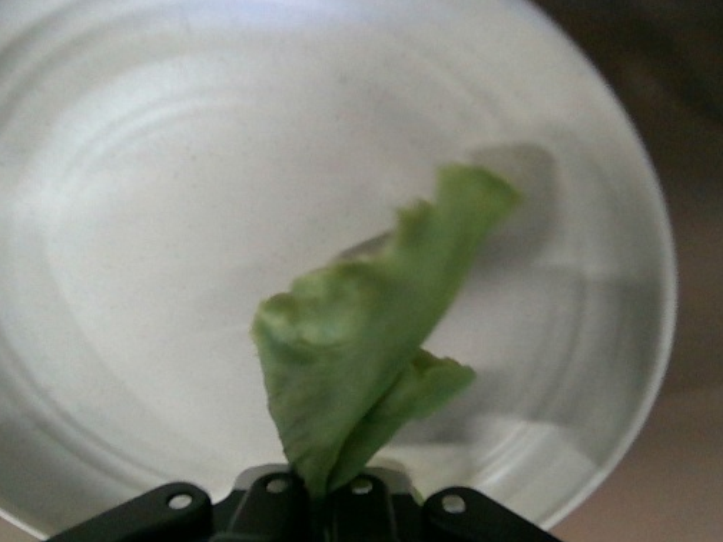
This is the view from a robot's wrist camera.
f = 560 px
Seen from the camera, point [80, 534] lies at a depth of 10.2 centimetres.
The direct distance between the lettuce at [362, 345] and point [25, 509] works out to 12.6 centimetres.
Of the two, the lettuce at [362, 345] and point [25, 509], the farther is point [25, 509].
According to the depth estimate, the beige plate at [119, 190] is 13.4 centimetres from the camera.
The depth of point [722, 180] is 12.6 centimetres.
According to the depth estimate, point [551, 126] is 11.0 centimetres from the camera.
